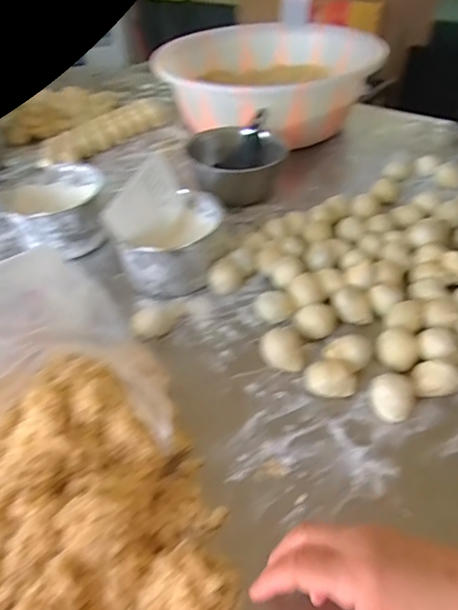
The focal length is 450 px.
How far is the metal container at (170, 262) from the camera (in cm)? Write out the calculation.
Edge pixels: (134, 288), (224, 210)
Actual size: about 16.8 cm
Apparent size = sqrt((224 - 134)^2 + (288 - 210)^2) = 119 px
Distance = focal length * actual size / apparent size = 450 * 16.8 / 119 = 63.5 cm
